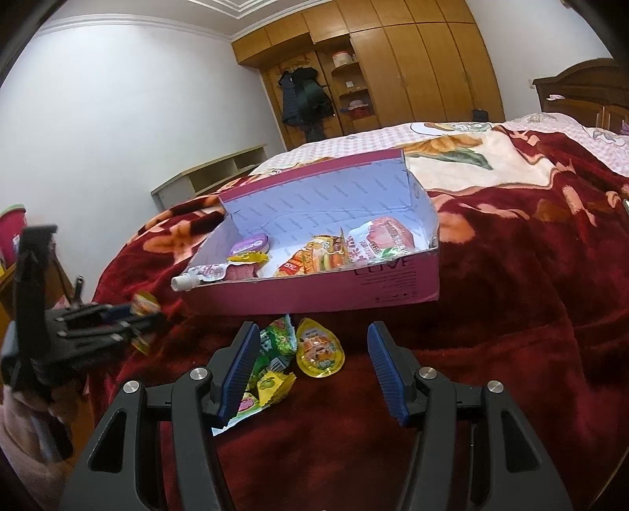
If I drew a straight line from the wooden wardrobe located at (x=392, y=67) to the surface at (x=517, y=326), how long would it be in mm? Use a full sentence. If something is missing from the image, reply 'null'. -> The segment joining the wooden wardrobe located at (x=392, y=67) and the surface at (x=517, y=326) has a length of 2931 millimeters.
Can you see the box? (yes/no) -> Yes.
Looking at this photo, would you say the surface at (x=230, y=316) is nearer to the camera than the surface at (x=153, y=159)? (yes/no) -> Yes.
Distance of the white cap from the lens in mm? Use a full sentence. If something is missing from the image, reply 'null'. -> Looking through the camera, the white cap is about 213 millimeters away.
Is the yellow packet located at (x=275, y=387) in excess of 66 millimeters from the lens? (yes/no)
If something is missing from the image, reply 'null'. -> Yes.
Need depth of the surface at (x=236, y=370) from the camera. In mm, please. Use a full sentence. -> From the lens, the surface at (x=236, y=370) is about 81 millimeters away.
